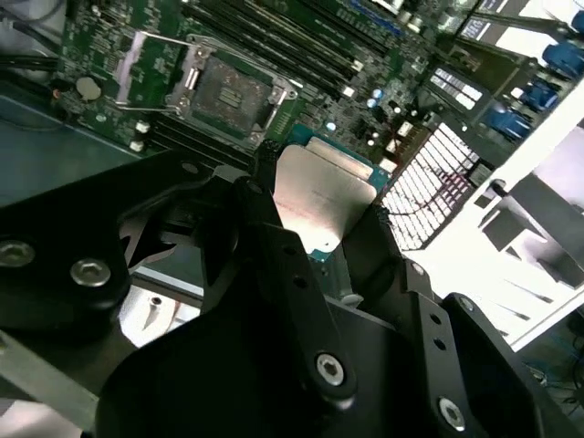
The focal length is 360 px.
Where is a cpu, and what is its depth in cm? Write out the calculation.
Location: (318, 187)
Endpoints: (276, 162), (355, 222)
Apparent size = √((355 - 276)² + (222 - 162)²) = 99 px
Real size ≈ 4.2 cm
Distance = focal length × real size / apparent size = 360 × 4.2 / 99 = 15.3 cm
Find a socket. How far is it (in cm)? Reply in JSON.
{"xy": [229, 91], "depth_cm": 32.0}
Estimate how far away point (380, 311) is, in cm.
11.0
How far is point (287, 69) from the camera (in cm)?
31.0
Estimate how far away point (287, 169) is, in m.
0.139
